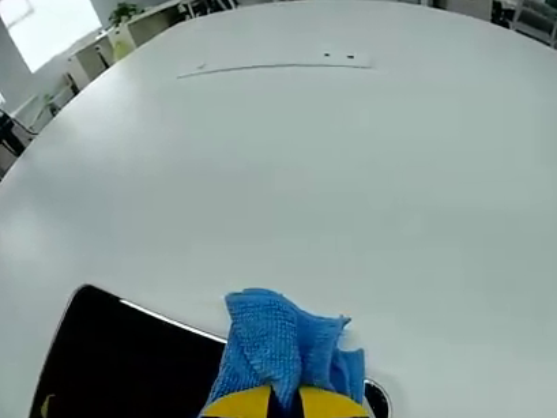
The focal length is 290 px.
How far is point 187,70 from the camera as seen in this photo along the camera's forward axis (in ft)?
1.462

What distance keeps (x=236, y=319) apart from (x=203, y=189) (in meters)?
0.134

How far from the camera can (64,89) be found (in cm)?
328.7

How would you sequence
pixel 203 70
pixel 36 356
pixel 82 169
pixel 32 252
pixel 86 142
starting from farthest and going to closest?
pixel 203 70
pixel 86 142
pixel 82 169
pixel 32 252
pixel 36 356

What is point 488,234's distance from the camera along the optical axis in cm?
15.6

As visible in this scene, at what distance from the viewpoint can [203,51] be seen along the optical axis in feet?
1.675

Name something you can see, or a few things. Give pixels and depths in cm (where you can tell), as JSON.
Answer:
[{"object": "dark mirror", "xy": [124, 372]}, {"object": "blue cloth", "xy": [281, 345], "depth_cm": 10.2}, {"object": "big white table", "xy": [362, 161], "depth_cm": 21.6}]

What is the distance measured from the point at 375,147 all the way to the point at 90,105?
22.99 inches

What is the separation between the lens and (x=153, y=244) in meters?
0.199

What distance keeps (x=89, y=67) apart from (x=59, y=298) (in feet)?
15.241

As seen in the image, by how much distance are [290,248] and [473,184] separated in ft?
0.497

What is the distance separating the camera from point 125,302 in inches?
6.49

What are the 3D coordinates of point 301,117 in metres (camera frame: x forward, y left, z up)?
(0.268, -0.023, 0.089)

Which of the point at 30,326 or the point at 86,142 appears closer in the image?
the point at 30,326

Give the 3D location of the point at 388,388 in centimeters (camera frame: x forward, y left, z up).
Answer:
(11.2, -5.6, -8.5)

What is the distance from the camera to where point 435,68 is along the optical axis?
322 mm

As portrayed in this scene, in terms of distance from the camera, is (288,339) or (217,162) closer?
(288,339)

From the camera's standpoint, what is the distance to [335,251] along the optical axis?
6.64 inches
